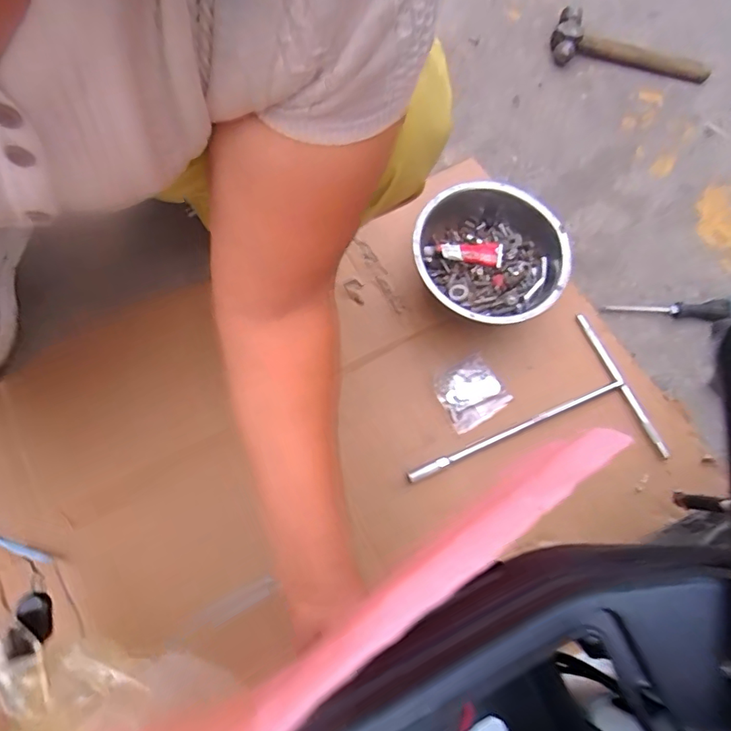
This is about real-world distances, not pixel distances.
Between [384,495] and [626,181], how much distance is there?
1.862 ft

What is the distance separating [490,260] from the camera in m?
0.610

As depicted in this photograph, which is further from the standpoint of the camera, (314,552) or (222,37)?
(314,552)

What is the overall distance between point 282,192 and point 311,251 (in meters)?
0.045

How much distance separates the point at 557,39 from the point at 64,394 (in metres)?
0.896

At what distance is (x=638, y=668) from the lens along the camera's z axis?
8.75 inches

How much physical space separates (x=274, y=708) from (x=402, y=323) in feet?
1.559

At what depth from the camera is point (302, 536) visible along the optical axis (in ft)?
1.289

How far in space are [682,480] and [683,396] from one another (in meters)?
0.107

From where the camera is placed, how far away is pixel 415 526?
1.817 ft

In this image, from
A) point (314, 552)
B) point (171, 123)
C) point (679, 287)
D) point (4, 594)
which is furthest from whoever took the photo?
point (679, 287)

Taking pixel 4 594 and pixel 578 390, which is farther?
pixel 578 390

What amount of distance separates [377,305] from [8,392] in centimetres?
46.3

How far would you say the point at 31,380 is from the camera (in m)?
0.602

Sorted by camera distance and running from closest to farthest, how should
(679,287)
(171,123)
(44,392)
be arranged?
(171,123), (44,392), (679,287)

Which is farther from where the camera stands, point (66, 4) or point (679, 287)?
point (679, 287)

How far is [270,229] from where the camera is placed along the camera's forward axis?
0.274 metres

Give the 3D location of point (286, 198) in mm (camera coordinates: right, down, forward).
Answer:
(-43, -90, 261)

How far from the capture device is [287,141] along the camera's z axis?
0.240 m

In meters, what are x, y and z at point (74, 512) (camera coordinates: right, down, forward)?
(-0.334, 0.167, 0.572)

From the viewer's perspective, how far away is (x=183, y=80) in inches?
7.95

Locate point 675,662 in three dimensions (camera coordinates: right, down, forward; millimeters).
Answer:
(125, 120, 219)

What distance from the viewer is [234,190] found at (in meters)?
0.270
